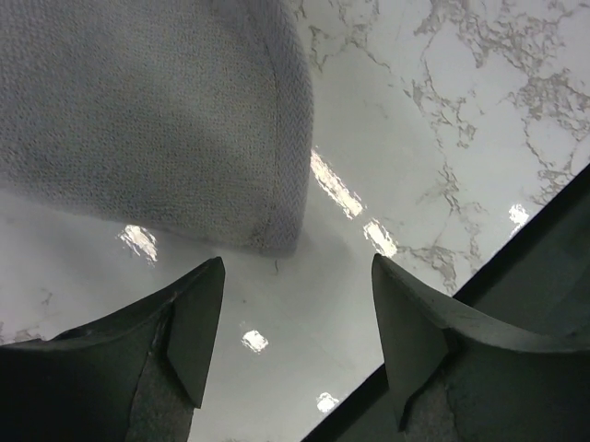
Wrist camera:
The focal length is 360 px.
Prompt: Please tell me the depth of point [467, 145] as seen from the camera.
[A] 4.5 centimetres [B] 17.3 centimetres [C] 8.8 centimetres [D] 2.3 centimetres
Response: B

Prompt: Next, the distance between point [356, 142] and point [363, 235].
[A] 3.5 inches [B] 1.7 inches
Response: B

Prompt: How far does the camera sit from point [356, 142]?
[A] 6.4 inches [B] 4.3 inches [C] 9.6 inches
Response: A

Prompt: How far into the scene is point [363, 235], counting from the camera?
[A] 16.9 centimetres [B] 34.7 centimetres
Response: A

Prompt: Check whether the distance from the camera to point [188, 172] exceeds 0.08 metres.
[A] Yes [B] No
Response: A

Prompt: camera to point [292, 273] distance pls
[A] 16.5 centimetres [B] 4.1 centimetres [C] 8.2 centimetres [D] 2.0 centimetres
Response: A

